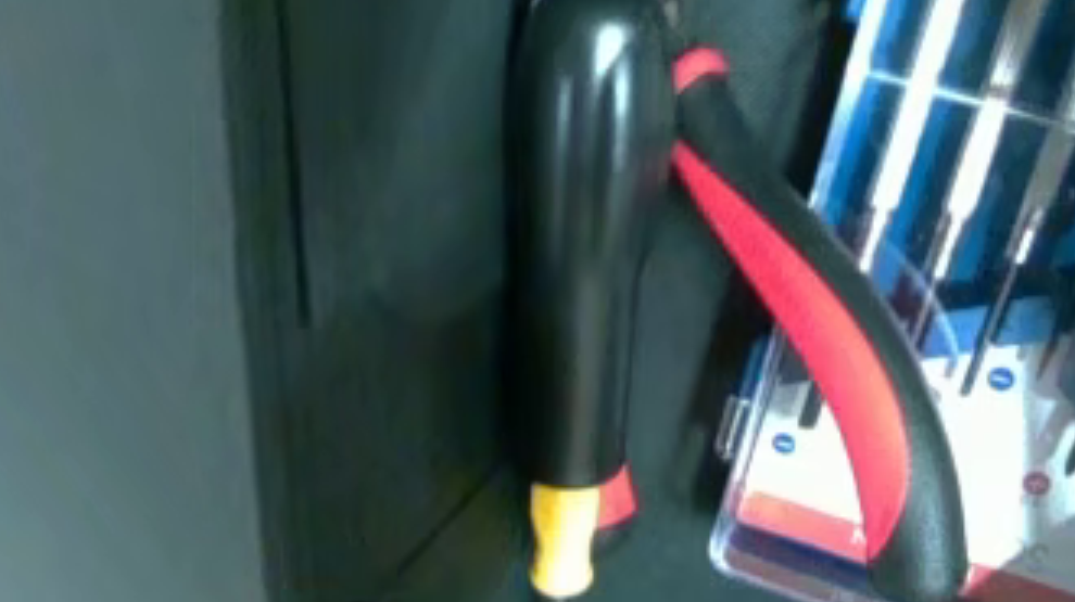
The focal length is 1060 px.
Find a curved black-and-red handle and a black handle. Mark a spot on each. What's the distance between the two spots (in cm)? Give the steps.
Curved black-and-red handle: pixel (812, 287), depth: about 13.8 cm
Black handle: pixel (587, 115), depth: about 14.3 cm
Gap across the image: about 3.7 cm
Depth gap = 14.3 - 13.8 = 0.5 cm
Straight-line distance = sqrt(gap across the image^2 + depth gap^2) = sqrt(3.7^2 + 0.5^2) = 3.7 cm
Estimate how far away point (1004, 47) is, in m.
0.152
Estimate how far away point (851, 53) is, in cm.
15.8
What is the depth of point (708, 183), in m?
0.150
